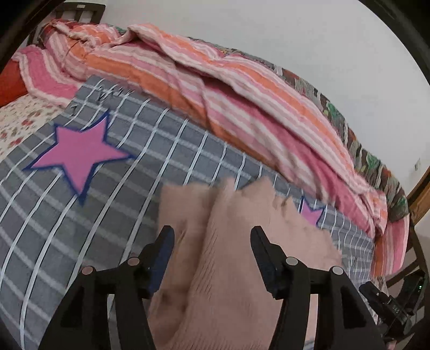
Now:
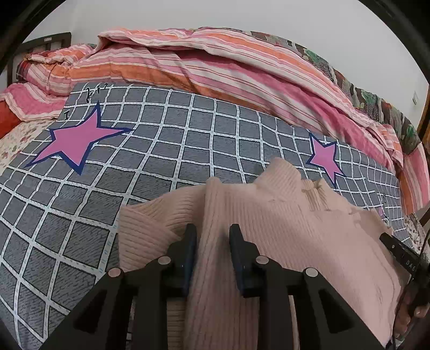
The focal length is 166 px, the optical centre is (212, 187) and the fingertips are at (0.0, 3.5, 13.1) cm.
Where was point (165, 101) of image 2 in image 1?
[177, 135]
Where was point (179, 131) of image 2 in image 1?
[182, 174]
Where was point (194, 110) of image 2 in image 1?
[202, 154]
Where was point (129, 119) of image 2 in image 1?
[136, 142]
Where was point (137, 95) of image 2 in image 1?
[150, 118]
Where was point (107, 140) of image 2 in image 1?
[111, 166]
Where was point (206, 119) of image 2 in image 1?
[211, 166]
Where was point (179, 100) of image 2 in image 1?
[190, 138]
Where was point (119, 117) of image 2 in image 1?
[127, 137]
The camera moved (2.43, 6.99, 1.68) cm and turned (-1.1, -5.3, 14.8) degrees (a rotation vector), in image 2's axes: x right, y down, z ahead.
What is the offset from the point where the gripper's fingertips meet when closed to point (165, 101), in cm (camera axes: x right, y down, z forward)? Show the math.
Same point in image 1: (177, 135)
Lens distortion: too large to triangulate
Depth by eye ≈ 25.1 cm
Right of the camera ≈ -8.1 cm
Down from the camera ≈ -14.7 cm
From the fingertips = (right, down, depth) - fingertips = (-8.1, -14.7, 25.1) - (0.0, 3.5, 13.1) = (-8.1, -18.2, 12.0) cm
Would closing now pinch that exact spot? no
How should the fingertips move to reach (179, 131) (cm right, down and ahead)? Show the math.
Same point in image 1: (182, 174)
Lens distortion: small
Corrected for the turn = (182, 174) rotated by (1.1, 5.3, -14.8) degrees = (195, 177)
Shift in y = 177 - 131 = 46 px
Pixels from centre = 177 - 187 = -10 px
Depth = (focal length · move down - pixels from centre · move ahead) / shift = (166 · 6.99 - (-10) · 1.68) / 46 = (1160.34 - (-16.8)) / 46 = 1177.14 / 46 = 25.6 cm
Right of the camera ≈ -5.4 cm
Down from the camera ≈ -9.1 cm
From the fingertips = (right, down, depth) - fingertips = (-5.4, -9.1, 25.6) - (0.0, 3.5, 13.1) = (-5.4, -12.6, 12.5) cm
Would closing now pinch that exact spot? no
